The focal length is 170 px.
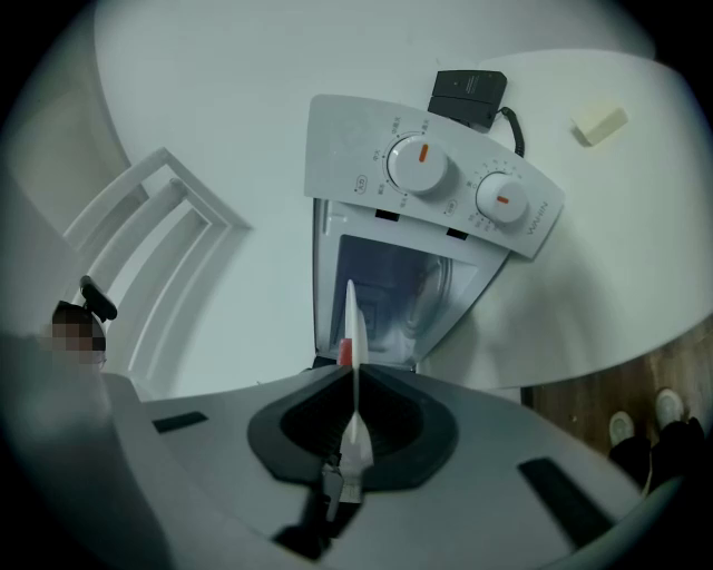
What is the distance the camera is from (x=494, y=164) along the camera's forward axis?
0.282ft

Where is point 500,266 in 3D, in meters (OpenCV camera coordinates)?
(0.181, -0.020, 0.173)

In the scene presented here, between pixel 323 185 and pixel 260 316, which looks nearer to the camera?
pixel 323 185

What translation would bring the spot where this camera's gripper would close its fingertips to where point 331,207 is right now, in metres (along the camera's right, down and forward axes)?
(-0.018, -0.127, 0.051)

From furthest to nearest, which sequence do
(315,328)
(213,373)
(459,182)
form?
(213,373)
(315,328)
(459,182)

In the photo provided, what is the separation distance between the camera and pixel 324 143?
3.77 inches

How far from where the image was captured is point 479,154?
3.32 inches

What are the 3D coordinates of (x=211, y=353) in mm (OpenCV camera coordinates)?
(-552, 270, 494)

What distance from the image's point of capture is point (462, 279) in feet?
0.67

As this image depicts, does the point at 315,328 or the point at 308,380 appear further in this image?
the point at 315,328

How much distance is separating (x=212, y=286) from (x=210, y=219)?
51.7cm

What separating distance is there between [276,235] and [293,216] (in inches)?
7.80

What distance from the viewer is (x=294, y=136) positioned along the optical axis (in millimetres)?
414

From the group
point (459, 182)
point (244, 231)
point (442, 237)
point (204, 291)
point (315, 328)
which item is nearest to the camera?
point (459, 182)

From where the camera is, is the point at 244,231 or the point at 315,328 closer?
the point at 315,328

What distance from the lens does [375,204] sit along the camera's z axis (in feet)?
0.40

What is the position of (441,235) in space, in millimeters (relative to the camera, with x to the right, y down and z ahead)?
(87, -49, 159)

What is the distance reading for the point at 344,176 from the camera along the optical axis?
0.11 meters

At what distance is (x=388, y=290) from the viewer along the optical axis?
0.54 m

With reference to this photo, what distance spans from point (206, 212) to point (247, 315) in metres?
0.75

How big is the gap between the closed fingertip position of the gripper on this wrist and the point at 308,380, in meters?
0.03

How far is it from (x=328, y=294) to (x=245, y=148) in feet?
2.18

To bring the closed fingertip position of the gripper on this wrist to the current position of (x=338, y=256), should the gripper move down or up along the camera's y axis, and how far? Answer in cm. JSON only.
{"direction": "up", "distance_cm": 8.4}

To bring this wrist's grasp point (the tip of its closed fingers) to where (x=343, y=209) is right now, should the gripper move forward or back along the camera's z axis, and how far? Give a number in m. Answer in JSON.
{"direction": "forward", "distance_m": 0.051}

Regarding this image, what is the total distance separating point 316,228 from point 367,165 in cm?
8.9

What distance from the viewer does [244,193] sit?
631 millimetres

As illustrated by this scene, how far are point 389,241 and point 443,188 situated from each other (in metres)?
0.08
